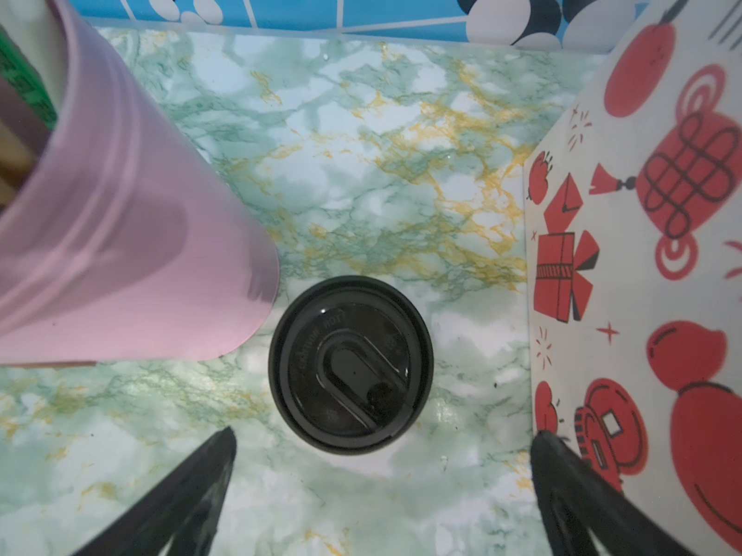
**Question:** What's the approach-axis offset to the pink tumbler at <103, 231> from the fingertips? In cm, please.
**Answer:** 1.5cm

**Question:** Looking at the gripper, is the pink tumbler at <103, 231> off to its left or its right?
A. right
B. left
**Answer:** B

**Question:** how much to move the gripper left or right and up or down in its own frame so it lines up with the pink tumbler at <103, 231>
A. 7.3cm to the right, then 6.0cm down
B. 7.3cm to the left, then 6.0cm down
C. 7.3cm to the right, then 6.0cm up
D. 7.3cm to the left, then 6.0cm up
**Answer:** D

